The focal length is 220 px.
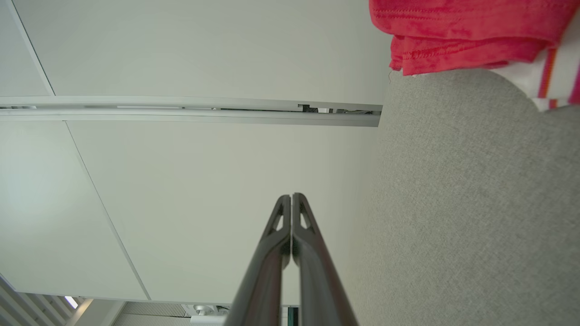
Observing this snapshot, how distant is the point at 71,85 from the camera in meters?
0.572

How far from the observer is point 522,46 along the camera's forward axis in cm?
10.2

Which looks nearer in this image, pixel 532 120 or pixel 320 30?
pixel 532 120

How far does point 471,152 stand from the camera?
0.564 feet

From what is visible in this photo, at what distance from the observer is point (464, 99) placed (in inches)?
7.14

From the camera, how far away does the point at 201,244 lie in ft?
2.685

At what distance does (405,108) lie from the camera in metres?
0.287

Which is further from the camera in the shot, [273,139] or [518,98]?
[273,139]

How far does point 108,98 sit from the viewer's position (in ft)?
1.924

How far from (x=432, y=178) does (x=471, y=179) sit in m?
0.047

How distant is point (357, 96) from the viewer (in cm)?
57.6

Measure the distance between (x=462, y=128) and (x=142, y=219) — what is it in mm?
913

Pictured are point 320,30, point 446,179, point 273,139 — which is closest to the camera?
point 446,179

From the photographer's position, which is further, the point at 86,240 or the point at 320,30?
the point at 86,240

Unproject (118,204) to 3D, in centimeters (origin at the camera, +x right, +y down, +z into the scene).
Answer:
(-57.9, 14.4, 74.7)

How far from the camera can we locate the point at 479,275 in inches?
6.21

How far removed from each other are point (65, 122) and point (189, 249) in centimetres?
56.2

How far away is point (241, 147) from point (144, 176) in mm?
329

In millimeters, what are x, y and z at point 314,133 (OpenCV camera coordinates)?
(71, -79, 615)

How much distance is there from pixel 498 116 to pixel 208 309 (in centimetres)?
144.6

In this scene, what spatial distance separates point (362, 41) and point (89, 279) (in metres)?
1.398

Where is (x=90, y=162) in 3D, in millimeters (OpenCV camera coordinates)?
(-617, 0, 674)

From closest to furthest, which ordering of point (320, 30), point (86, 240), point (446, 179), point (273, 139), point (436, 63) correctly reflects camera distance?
point (436, 63) → point (446, 179) → point (320, 30) → point (273, 139) → point (86, 240)
